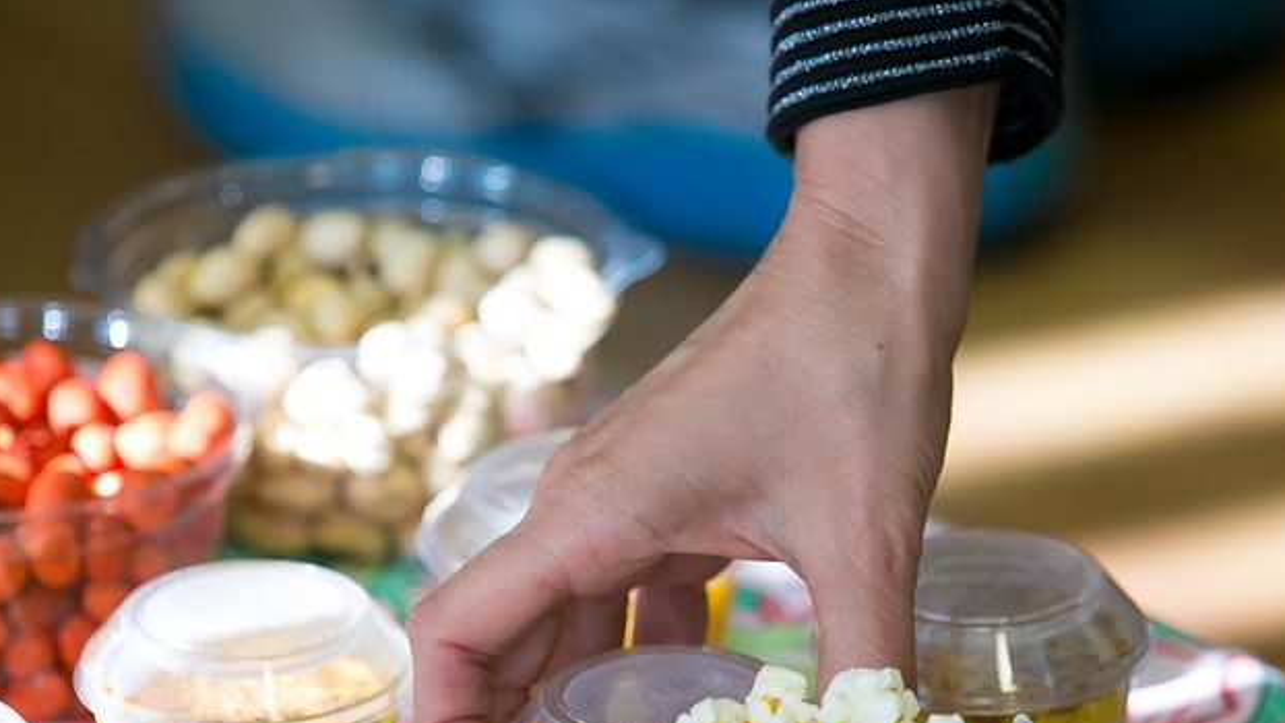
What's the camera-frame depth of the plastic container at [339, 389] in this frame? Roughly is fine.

Roughly 97 cm

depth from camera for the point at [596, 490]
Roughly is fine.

Roughly 76 cm

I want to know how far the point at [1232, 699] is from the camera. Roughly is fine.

Roughly 90 cm

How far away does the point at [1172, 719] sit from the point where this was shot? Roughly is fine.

Roughly 89 cm

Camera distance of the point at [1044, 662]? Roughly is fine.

Roughly 80 cm

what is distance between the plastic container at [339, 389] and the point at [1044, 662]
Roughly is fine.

Roughly 25 cm

